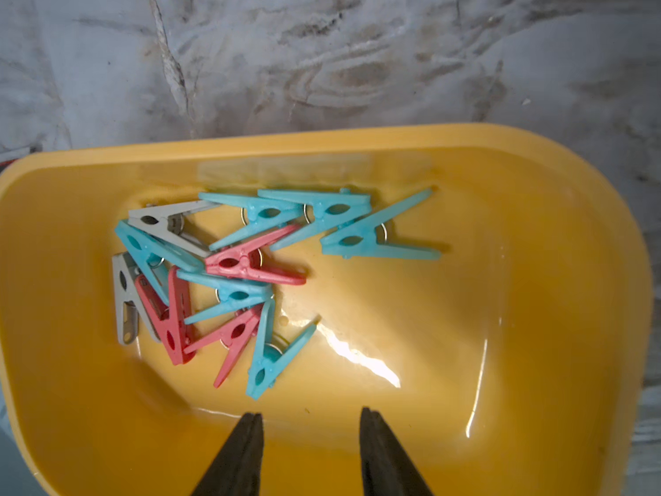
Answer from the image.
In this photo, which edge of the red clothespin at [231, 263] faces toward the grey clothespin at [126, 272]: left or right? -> left
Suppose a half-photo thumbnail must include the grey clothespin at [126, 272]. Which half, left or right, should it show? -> left
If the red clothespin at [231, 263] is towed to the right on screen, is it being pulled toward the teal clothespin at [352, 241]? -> yes
